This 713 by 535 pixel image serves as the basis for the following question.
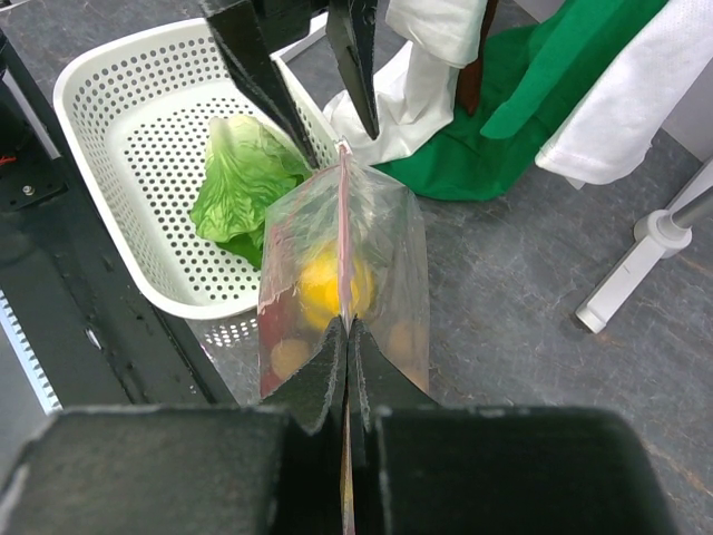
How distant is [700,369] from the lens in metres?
0.494

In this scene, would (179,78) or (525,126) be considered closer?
(525,126)

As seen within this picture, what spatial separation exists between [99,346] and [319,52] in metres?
0.482

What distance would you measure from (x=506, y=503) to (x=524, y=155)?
460 millimetres

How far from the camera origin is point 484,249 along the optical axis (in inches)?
20.76

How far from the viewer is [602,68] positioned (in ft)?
0.863

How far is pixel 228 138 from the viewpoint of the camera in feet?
1.473

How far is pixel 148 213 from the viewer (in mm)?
495

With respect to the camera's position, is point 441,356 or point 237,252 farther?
point 441,356

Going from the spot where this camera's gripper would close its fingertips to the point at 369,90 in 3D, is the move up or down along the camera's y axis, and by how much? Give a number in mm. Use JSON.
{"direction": "up", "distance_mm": 130}

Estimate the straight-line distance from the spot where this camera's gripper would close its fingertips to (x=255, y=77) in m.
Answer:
0.157

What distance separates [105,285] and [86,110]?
7.91 inches

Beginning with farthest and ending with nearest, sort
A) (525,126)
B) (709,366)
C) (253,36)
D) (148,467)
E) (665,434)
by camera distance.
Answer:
(709,366) > (665,434) > (525,126) > (253,36) > (148,467)

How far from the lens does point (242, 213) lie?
414mm

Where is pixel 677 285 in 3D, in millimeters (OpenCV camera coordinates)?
(402, 21, 535)

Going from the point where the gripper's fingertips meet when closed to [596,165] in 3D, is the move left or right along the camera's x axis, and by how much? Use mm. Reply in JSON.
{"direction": "right", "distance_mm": 163}

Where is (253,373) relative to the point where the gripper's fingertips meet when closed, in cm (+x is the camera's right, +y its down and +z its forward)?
(-10.0, 8.6, 29.3)

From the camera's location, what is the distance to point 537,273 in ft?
1.712

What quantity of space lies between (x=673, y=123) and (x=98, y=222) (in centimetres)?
78.7

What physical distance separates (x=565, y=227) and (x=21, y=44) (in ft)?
2.491

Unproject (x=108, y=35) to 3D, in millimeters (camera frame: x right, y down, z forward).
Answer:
(-344, -327, 603)

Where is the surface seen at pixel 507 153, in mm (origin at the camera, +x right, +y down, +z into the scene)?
(161, -122, 457)

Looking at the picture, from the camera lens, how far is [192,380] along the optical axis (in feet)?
1.421

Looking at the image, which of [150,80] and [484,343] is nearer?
[484,343]

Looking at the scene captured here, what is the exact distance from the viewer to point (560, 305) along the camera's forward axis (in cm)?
50.8

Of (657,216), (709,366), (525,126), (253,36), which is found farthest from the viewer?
(657,216)

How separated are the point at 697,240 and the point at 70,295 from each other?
0.760 metres
